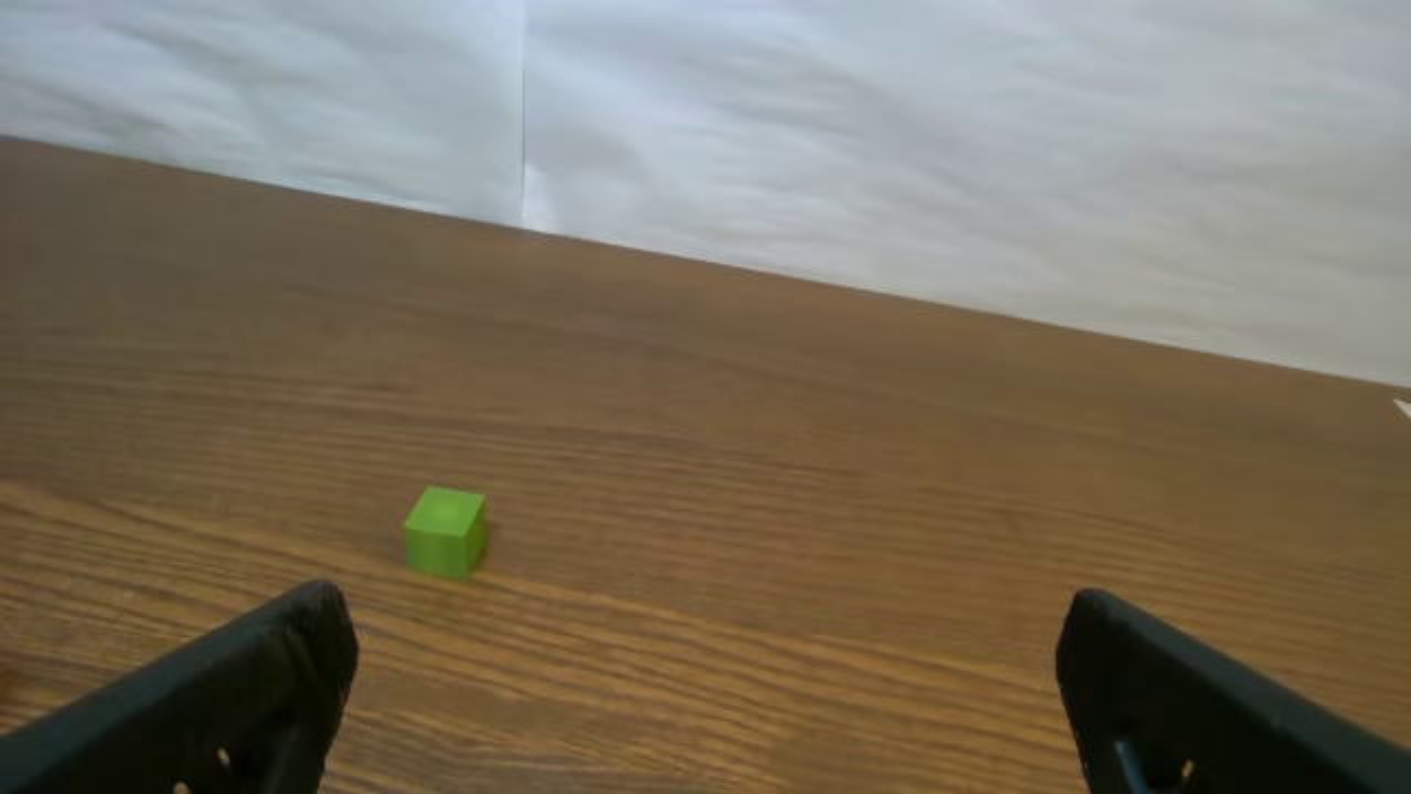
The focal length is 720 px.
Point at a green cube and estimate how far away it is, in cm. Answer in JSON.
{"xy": [448, 514], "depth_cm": 31.2}
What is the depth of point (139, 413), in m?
0.37
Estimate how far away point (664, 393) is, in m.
0.46
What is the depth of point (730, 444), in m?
0.42
